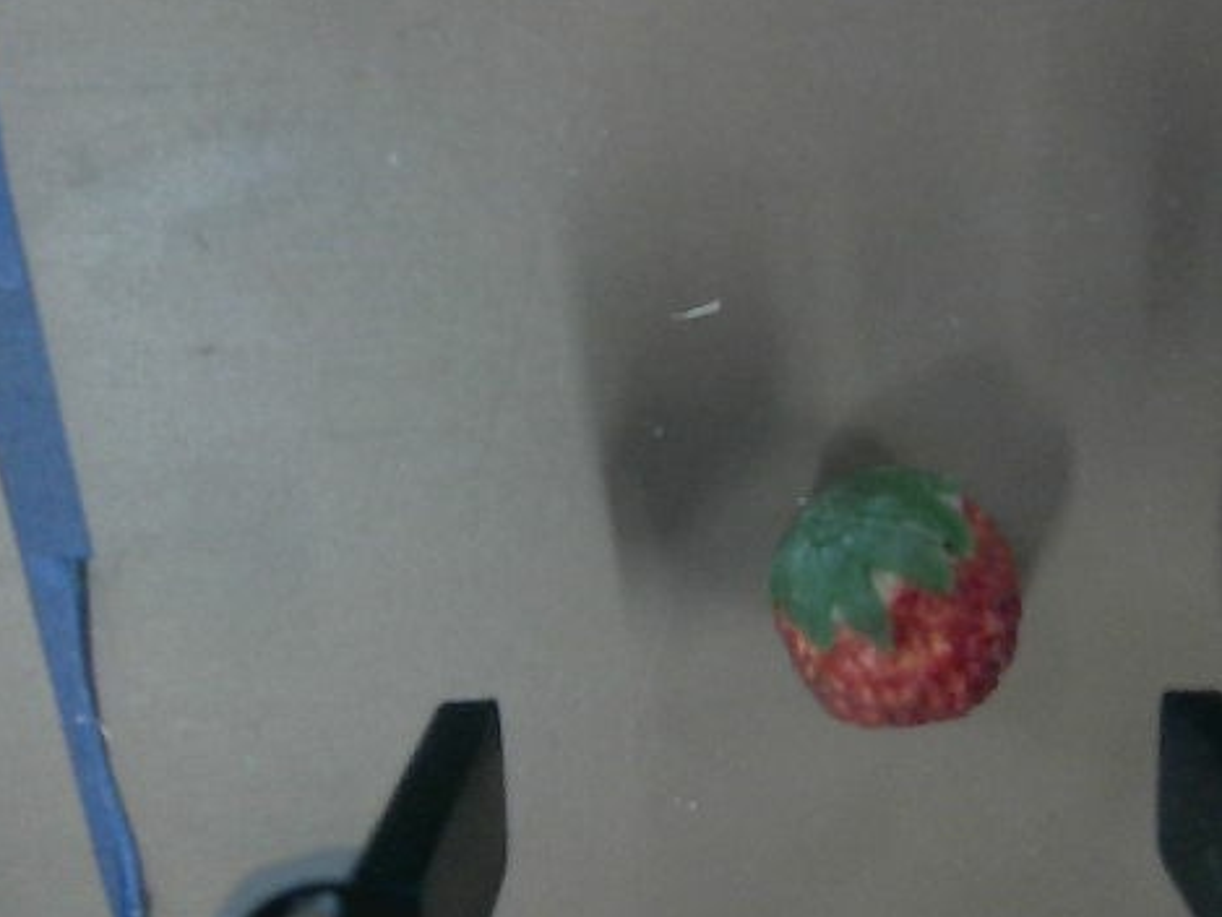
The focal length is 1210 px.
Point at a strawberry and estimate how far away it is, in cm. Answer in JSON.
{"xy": [895, 582], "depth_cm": 14.6}
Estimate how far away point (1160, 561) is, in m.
0.18
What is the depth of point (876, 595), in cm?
14.6
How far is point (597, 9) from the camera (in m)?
0.15
